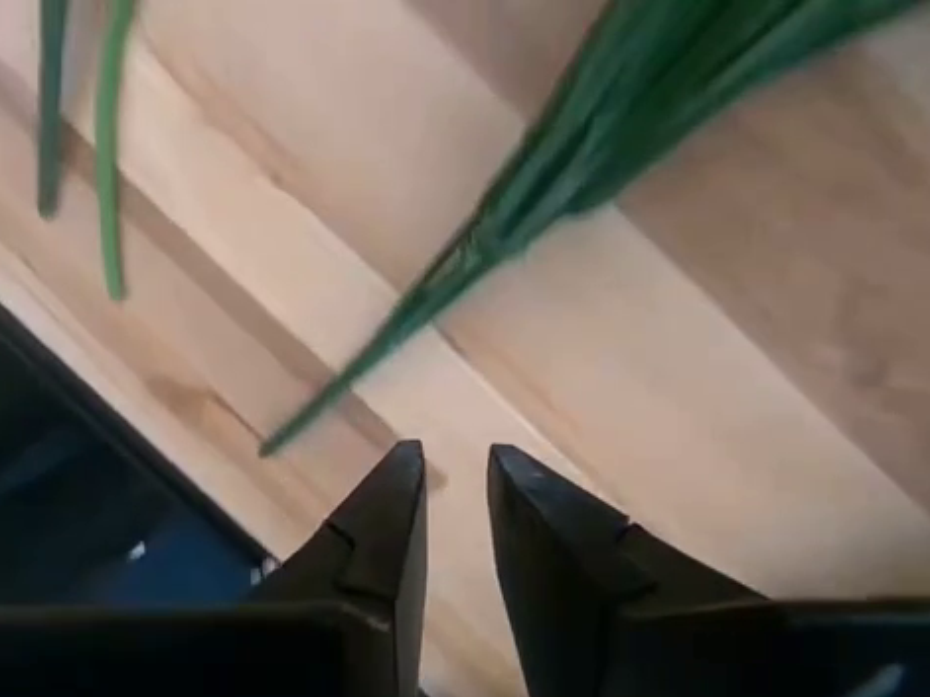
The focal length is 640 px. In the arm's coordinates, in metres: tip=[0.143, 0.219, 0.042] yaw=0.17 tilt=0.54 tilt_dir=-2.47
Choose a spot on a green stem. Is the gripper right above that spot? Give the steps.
Green stem: pixel (105, 72)
Spot straight below the gripper: (552, 330)
Offset right in the image: about -0.121 m
Offset up in the image: about 0.044 m
Image right, in the arm's axes = (cos(yaw), sin(yaw)) = (cos(0.17), sin(0.17)) = (0.986, 0.169)
Image up, in the arm's axes = (-sin(yaw), cos(yaw)) = (-0.169, 0.986)
Move = offset right * image right + offset up * image up = -0.121 * (0.986, 0.169) + 0.044 * (-0.169, 0.986) = (-0.127, 0.023) m
Goal = tip + move = (0.143, 0.219) + (-0.127, 0.023) = (0.016, 0.242) m
Length of the move = sqrt((-0.127)^2 + 0.023^2) = 0.129 m
Lined up (within 0.02 m)? 0.129 >= 0.02, so no
